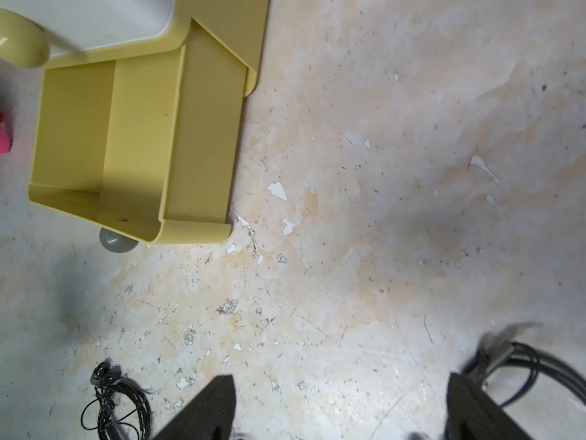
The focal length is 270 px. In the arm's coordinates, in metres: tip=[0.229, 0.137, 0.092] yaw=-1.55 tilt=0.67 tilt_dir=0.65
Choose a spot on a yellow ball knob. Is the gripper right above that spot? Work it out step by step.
Yellow ball knob: pixel (13, 37)
Going straight down, the gripper lands at: (392, 329)
Offset right in the image ≈ -0.200 m
Offset up in the image ≈ 0.164 m
Image right, in the arm's axes = (cos(yaw), sin(yaw)) = (cos(-1.55), sin(-1.55)) = (0.021, -1.000)
Image up, in the arm's axes = (-sin(yaw), cos(yaw)) = (1.000, 0.021)
Move = offset right × image right + offset up × image up = -0.200 × (0.021, -1.000) + 0.164 × (1.000, 0.021) = (0.160, 0.203) m
Goal = tip + move = (0.229, 0.137) + (0.160, 0.203) = (0.389, 0.340) m
Distance to move = √(0.160² + 0.203²) = 0.258 m
Lined up (within 0.02 m)? 0.258 ≥ 0.02, so no
